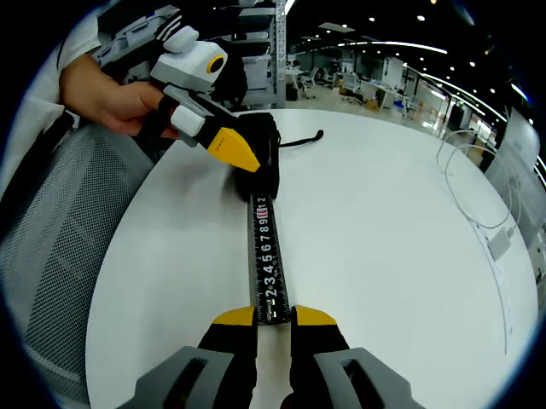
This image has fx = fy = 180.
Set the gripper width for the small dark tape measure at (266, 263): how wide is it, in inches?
about 0.9in
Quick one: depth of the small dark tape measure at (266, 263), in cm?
about 13.0cm
